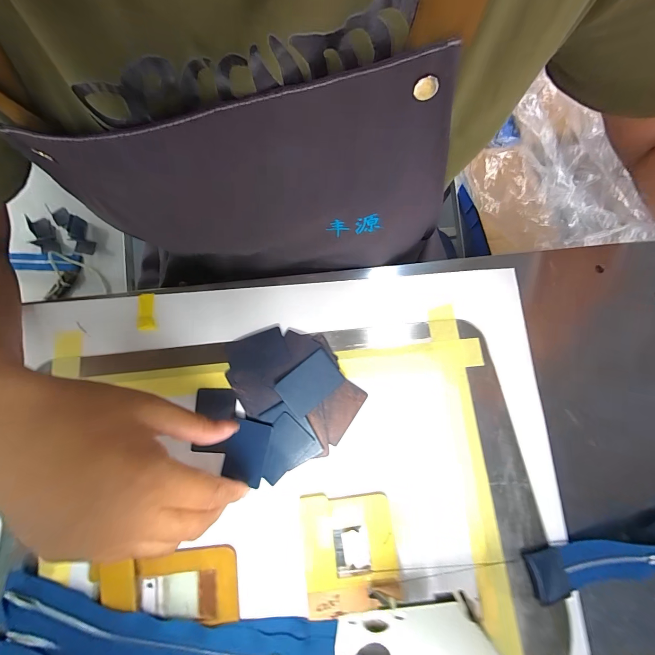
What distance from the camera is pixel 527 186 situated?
0.416 meters

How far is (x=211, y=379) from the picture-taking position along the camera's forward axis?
260 mm

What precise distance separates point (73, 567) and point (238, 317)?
237 mm

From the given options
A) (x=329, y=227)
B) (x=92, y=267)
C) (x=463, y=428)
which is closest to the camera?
(x=329, y=227)

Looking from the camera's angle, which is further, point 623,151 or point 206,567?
point 623,151

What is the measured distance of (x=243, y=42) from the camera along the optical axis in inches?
5.35

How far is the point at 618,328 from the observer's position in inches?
11.33

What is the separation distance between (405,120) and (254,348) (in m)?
0.195

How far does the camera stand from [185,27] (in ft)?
0.434

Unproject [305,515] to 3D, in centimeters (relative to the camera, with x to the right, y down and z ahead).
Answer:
(-1.7, 14.8, 23.6)

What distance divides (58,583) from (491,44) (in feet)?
1.523

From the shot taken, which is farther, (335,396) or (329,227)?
(335,396)

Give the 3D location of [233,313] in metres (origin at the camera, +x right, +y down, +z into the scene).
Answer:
(-0.086, -0.013, 0.273)

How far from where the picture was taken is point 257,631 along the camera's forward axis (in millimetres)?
219

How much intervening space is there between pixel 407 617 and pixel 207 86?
11.42 inches

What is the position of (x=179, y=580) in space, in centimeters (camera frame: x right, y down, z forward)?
(-11.6, 19.8, 23.5)

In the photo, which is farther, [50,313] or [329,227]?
[50,313]

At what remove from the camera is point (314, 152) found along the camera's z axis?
0.173m

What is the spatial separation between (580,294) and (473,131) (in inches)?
9.60

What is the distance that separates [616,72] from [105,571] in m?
0.507

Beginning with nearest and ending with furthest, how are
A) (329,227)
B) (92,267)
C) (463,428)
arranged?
(329,227) → (463,428) → (92,267)

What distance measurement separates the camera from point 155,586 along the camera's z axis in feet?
0.772

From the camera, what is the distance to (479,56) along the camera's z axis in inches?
6.18
